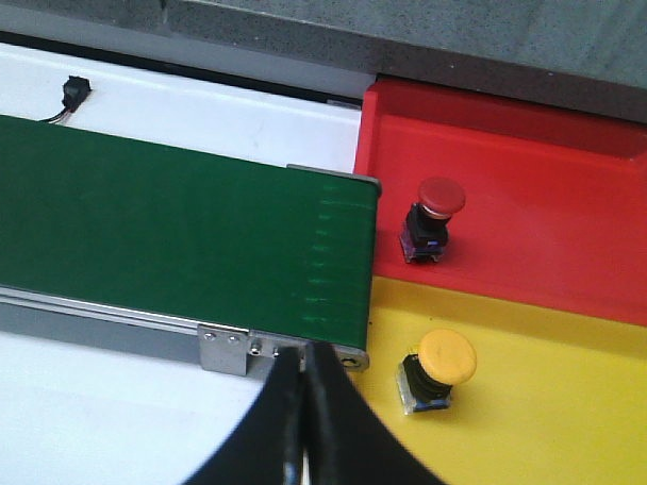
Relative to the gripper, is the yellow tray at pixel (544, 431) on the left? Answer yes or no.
No.

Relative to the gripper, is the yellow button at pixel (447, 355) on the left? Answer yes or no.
No.

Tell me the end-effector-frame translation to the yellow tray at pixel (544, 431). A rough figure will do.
Right: 17 centimetres, then down: 19 centimetres, then forward: 22 centimetres.

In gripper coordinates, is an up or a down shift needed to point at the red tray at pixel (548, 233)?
Down.

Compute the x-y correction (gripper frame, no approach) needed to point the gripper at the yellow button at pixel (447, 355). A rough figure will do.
Right: 9 centimetres, then down: 11 centimetres.

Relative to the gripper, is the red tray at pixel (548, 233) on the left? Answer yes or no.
No.

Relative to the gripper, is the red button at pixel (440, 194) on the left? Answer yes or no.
No.

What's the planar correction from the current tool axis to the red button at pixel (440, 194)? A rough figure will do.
Right: 10 centimetres, then down: 4 centimetres.

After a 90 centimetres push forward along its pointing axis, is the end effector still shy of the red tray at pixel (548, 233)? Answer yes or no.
No.

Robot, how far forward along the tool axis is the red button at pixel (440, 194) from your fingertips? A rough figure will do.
30 centimetres.

